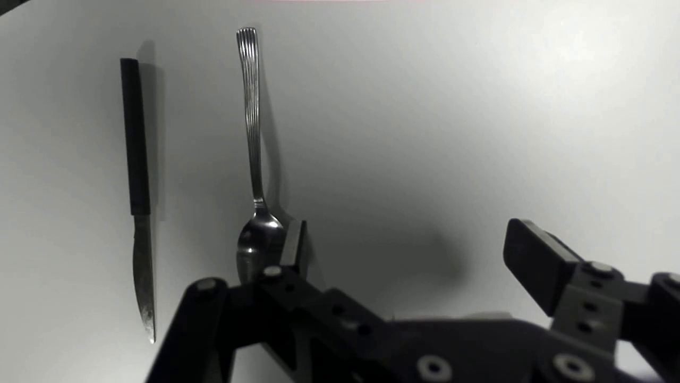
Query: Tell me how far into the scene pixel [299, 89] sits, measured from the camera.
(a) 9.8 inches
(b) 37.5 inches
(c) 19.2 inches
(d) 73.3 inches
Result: a
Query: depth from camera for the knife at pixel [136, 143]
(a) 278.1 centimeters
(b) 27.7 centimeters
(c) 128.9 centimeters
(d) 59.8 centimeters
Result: b
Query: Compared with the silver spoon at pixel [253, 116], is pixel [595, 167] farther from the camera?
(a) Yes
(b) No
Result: b
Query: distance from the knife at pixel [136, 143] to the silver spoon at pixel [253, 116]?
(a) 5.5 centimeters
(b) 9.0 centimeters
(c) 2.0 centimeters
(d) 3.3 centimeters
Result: b
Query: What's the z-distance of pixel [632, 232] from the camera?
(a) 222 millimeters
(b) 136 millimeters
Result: a
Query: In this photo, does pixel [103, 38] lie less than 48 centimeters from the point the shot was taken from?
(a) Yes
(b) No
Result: a
